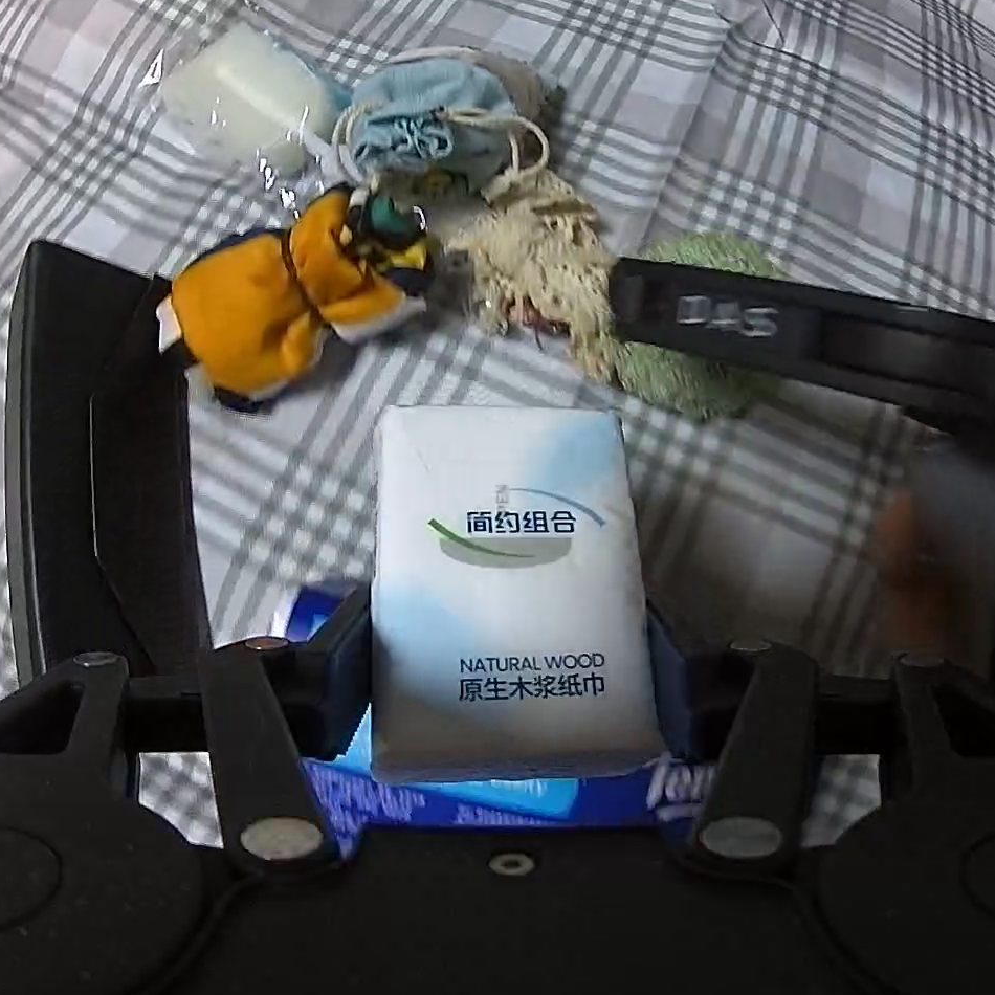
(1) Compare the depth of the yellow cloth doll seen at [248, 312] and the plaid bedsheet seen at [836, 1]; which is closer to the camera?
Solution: The yellow cloth doll
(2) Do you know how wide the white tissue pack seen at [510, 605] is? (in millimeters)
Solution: 47 mm
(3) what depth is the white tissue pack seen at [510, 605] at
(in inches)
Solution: 5.2 in
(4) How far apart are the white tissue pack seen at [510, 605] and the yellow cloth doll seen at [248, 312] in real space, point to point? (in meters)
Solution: 0.148 m
